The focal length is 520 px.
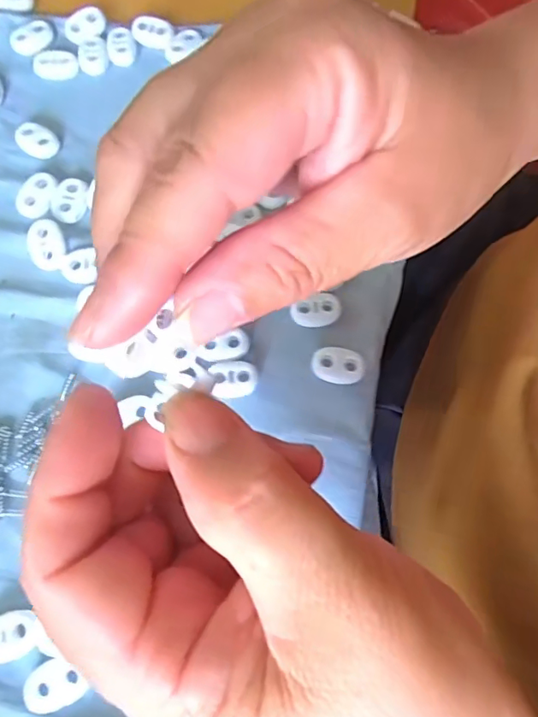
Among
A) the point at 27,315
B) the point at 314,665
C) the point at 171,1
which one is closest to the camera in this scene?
the point at 314,665

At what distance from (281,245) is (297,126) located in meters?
0.025

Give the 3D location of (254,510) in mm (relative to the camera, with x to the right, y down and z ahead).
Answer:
(-3, 31, 105)

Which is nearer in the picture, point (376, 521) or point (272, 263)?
point (272, 263)

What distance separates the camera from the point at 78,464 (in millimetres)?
112

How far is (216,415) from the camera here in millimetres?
122

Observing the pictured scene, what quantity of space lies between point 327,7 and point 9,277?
0.189 metres

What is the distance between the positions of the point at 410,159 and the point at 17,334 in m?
0.184

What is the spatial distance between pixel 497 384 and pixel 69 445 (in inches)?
6.82

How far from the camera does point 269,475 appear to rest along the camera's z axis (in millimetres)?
108

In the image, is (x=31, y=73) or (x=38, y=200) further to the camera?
(x=31, y=73)

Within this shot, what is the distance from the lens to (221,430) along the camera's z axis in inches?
4.66

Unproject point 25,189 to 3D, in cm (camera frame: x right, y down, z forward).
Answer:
(-11.4, -7.9, 24.6)

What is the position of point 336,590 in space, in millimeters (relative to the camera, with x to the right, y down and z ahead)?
(13, 45, 101)

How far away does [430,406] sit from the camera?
0.244 m

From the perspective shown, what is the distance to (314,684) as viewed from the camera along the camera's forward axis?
0.100 meters

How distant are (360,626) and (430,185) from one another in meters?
0.097

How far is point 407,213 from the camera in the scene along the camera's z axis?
120mm

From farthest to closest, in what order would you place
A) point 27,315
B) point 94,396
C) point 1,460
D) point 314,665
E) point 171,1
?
point 171,1 > point 27,315 > point 1,460 > point 94,396 > point 314,665

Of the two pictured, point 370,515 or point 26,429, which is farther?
point 370,515

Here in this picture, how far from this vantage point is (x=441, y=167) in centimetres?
12.0

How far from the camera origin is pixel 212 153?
0.098 m
